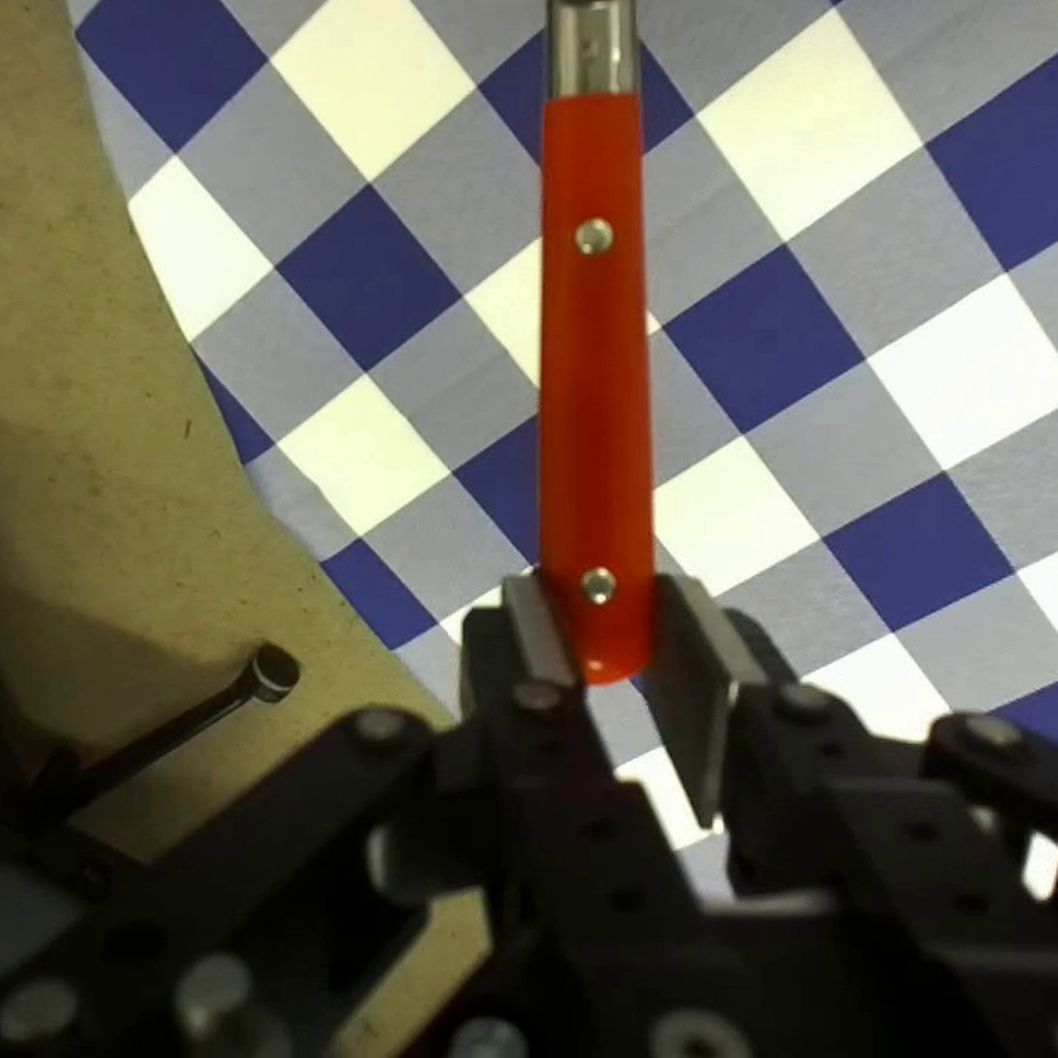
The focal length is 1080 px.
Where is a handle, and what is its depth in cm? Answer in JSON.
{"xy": [594, 353], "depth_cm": 16.4}
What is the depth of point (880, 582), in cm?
34.7
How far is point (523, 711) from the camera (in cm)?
12.5
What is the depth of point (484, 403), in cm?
34.5
